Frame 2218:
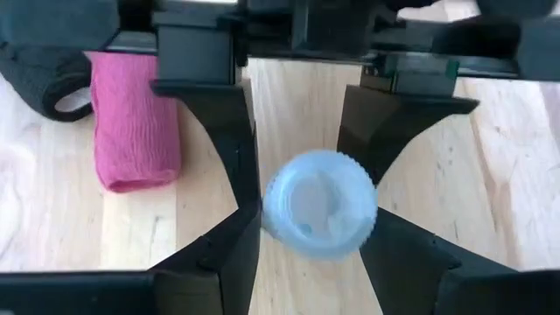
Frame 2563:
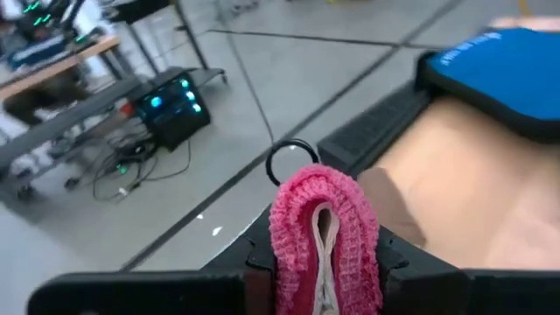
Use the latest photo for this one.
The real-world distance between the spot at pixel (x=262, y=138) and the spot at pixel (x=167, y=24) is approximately 2.37 m.
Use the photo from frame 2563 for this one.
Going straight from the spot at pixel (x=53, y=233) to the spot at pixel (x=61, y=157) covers 0.69 m.
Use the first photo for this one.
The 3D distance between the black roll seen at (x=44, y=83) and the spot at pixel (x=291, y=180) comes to 0.16 m.
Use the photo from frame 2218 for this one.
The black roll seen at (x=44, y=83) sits 0.16 m from the camera.
